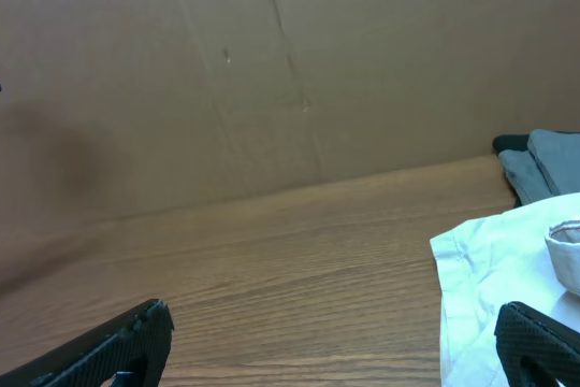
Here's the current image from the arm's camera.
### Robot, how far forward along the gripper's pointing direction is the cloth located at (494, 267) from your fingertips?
19.6 cm or so.

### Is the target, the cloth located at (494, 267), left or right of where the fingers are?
Right, no doubt.

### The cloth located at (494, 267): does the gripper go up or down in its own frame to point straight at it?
Shift down.

